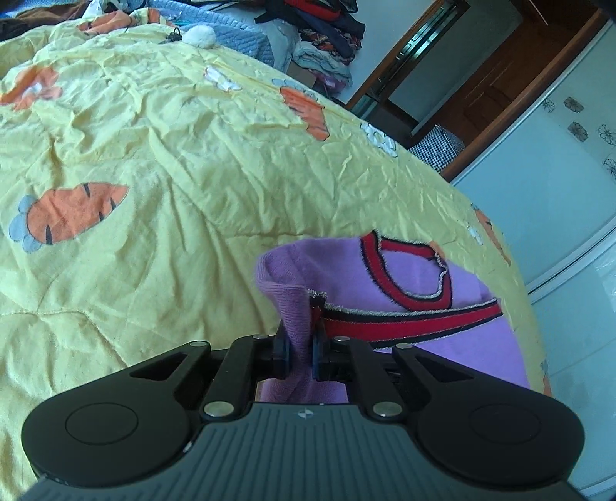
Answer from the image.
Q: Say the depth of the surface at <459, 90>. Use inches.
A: ~83.0 inches
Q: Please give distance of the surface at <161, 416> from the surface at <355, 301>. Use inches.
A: ~8.3 inches
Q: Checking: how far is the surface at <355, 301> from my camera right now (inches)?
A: ~9.8 inches
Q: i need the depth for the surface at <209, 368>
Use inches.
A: ~3.3 inches
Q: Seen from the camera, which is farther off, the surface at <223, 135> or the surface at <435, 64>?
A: the surface at <435, 64>
